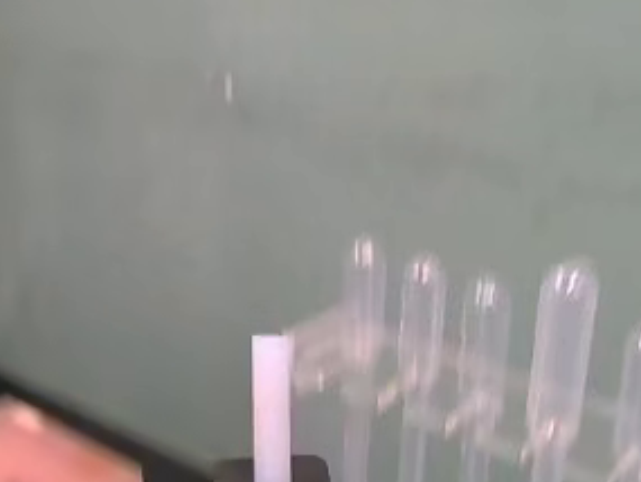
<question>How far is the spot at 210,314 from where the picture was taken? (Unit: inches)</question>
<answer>35.6 inches.</answer>
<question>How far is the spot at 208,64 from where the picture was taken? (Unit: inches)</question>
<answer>32.7 inches.</answer>
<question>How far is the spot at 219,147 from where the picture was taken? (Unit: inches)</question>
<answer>33.3 inches.</answer>
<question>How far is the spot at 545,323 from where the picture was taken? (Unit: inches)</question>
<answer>9.8 inches.</answer>
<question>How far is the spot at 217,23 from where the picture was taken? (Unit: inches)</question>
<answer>32.0 inches.</answer>
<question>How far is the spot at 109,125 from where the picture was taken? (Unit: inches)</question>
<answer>36.4 inches.</answer>
